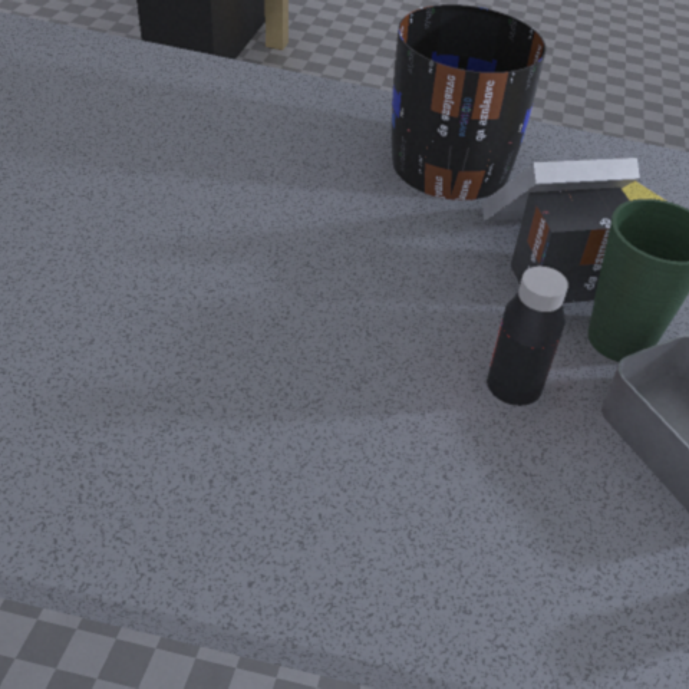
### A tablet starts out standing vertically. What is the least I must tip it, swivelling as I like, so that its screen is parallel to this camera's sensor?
45 degrees

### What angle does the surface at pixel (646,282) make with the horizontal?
84 degrees

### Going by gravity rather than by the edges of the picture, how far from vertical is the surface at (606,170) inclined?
50 degrees

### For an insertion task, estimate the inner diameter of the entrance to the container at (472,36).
5.0 inches

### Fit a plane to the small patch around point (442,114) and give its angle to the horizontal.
89 degrees

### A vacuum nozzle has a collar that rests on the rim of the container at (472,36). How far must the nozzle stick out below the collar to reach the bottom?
5.0 inches

